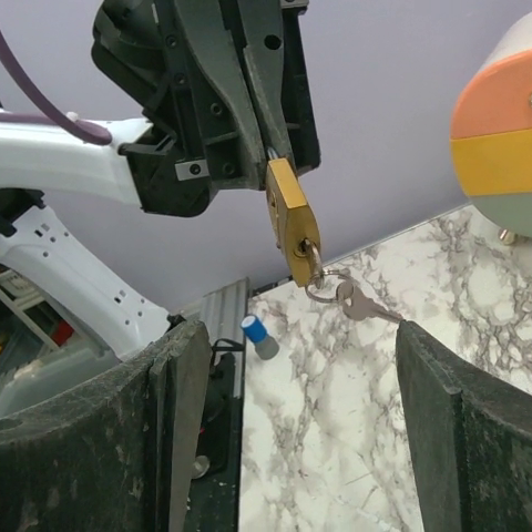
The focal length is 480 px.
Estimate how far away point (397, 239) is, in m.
0.777
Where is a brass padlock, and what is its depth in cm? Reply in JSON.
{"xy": [290, 213], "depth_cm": 15.6}
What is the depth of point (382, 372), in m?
0.577
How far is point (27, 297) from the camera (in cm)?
254.0
